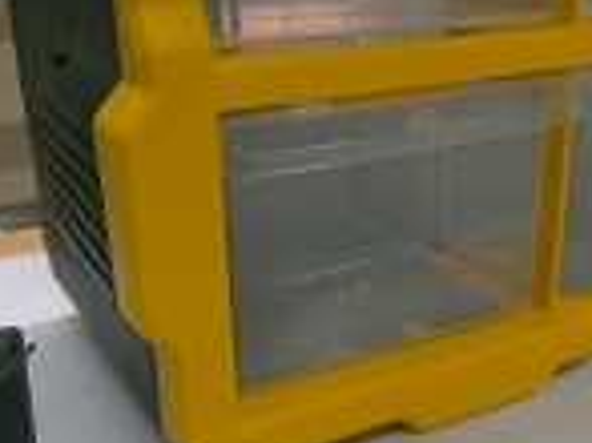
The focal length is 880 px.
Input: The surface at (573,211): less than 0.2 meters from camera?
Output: No
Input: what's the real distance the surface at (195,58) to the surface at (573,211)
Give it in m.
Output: Straight line: 0.154 meters.
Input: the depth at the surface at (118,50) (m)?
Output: It's about 0.217 meters away.
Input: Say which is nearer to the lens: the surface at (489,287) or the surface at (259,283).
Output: Going with the surface at (259,283).
